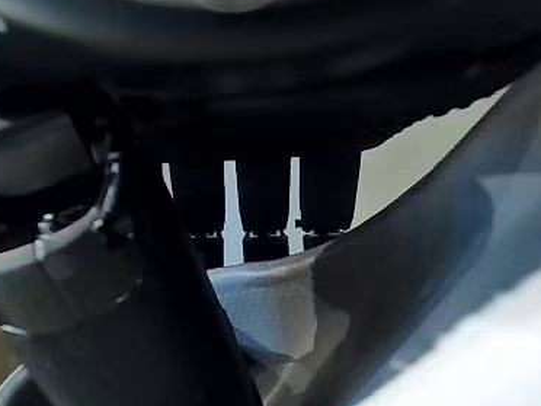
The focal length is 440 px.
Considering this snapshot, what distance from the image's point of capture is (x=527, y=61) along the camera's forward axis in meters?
0.069

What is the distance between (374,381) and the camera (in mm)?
65

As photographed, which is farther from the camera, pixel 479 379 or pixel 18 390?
pixel 18 390

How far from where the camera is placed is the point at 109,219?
2.04 inches

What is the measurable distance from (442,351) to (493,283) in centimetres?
1.4

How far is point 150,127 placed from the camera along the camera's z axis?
2.72 inches

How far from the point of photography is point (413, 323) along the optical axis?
75 mm

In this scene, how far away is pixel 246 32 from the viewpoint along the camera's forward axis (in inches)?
2.04

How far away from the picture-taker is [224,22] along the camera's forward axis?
0.051 meters

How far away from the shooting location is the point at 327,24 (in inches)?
2.10

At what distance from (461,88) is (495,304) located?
31 mm

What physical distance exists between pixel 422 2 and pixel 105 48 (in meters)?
0.035

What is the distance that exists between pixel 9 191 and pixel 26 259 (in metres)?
0.011

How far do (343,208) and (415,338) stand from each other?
0.066m

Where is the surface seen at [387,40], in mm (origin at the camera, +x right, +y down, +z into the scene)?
(13, -19, 57)

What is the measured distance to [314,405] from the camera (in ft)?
0.277

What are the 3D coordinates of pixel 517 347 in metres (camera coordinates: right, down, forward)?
(0.029, 0.017, 0.055)

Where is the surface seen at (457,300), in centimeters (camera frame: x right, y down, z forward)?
(2.9, 1.6, 7.2)

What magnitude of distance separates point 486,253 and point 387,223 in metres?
0.019

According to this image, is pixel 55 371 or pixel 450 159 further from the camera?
pixel 450 159
